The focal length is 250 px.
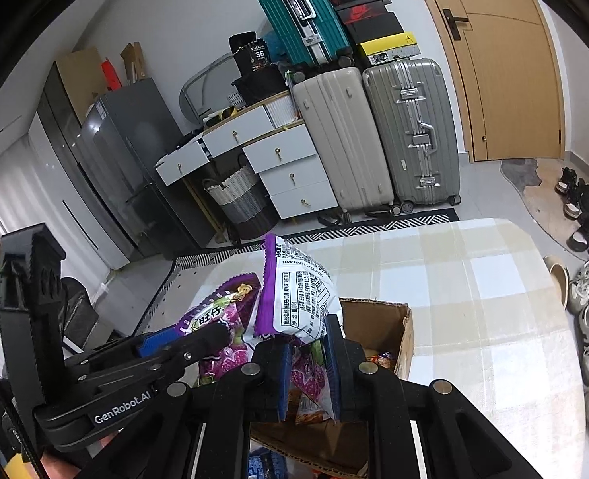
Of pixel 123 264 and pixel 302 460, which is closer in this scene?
pixel 302 460

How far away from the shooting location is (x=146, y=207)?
1.561 meters

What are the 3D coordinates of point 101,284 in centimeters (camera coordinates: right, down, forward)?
(-254.4, 50.0, 241.5)

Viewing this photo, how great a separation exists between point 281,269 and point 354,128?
1031 mm

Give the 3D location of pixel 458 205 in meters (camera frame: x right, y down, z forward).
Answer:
(0.842, -0.196, 1.054)

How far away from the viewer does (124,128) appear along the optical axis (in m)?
1.206

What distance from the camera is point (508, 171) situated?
1.086m

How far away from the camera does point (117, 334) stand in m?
1.236

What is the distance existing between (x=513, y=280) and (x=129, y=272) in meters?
2.949

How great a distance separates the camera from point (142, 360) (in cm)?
8.9

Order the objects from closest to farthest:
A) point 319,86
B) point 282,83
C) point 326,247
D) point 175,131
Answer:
1. point 326,247
2. point 319,86
3. point 282,83
4. point 175,131

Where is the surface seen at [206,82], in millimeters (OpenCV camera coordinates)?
(-610, -1087, 1342)

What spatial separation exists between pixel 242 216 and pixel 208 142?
1.618 ft

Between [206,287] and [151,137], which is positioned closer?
[206,287]

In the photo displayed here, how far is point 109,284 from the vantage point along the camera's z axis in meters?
2.415

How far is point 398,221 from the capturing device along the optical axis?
1.131m

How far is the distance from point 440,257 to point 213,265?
1.387 m

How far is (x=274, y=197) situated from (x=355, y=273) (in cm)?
101.2

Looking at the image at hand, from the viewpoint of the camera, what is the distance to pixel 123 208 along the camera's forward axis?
168.6cm

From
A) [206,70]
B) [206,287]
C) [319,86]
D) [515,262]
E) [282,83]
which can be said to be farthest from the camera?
[206,70]

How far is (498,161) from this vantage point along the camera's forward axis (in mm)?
1205

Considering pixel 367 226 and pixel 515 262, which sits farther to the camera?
pixel 367 226

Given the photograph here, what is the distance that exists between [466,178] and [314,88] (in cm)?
103.8
